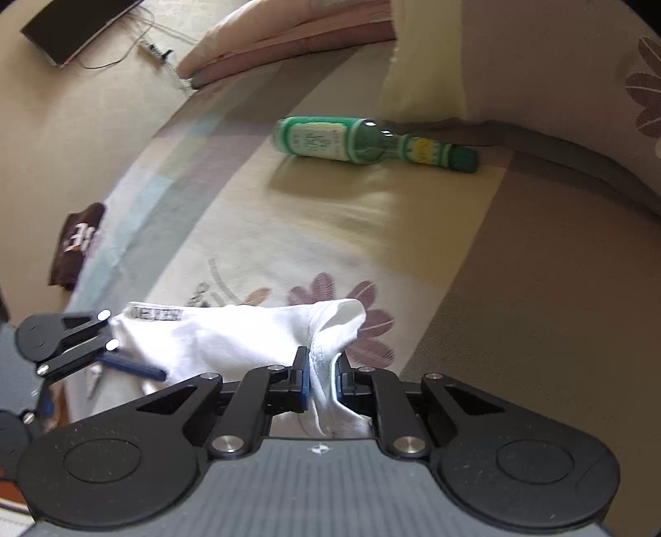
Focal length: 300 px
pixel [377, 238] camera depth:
24.9cm
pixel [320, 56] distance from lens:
51.7cm
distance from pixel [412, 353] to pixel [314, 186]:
20.7cm
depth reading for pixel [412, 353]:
19.3cm
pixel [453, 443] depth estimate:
5.3cm
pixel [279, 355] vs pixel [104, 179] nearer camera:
pixel [279, 355]
